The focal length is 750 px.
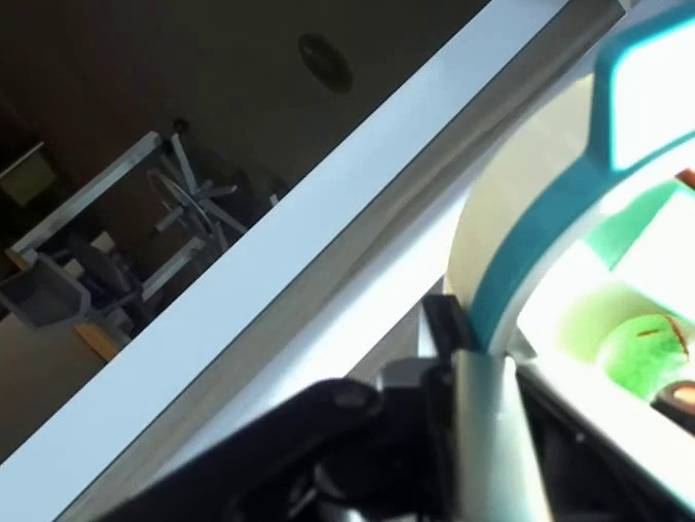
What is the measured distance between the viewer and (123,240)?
15.648 feet

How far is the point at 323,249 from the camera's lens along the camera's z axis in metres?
0.92

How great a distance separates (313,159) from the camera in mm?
2903

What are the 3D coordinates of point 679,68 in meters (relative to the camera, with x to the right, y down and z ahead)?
(0.052, -0.030, 0.119)

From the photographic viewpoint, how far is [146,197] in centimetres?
423.9

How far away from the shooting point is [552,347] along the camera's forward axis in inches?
8.08

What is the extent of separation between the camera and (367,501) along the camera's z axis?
0.12m

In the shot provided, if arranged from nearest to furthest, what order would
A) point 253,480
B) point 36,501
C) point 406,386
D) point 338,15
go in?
1. point 253,480
2. point 406,386
3. point 36,501
4. point 338,15

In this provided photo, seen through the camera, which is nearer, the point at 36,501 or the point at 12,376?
the point at 36,501

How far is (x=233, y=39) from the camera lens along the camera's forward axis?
2643 mm

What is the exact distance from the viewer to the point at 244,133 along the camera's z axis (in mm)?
3148

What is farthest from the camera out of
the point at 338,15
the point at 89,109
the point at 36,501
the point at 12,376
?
the point at 12,376

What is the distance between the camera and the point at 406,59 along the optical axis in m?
2.07

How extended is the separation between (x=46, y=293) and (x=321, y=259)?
11.369ft

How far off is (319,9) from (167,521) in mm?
2233

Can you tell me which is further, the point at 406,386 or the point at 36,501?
the point at 36,501

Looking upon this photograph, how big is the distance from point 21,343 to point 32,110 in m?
1.67

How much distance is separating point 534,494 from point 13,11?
451.5 centimetres

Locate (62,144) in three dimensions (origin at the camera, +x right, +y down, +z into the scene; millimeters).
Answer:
(-2071, -844, 5409)

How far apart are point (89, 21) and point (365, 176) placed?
2888mm

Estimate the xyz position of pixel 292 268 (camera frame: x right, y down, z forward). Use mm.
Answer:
(-67, 8, 904)

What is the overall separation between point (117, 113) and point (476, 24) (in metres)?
3.36

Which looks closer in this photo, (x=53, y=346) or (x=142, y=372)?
(x=142, y=372)
